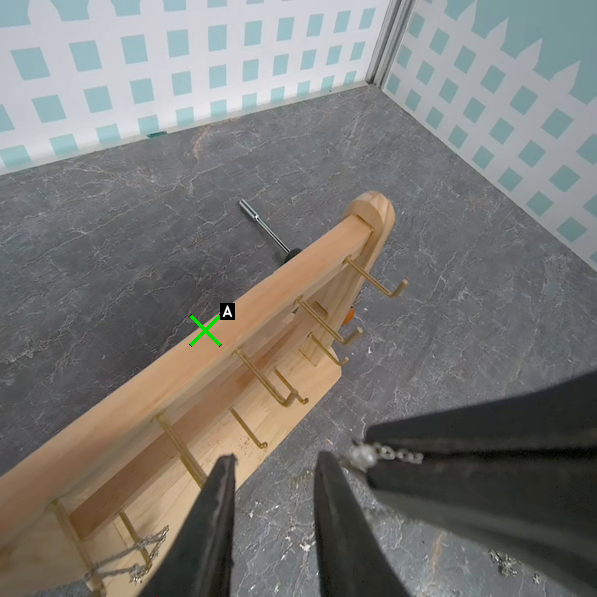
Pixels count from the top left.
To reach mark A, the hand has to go left.
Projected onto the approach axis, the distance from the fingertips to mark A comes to 0.060 metres.
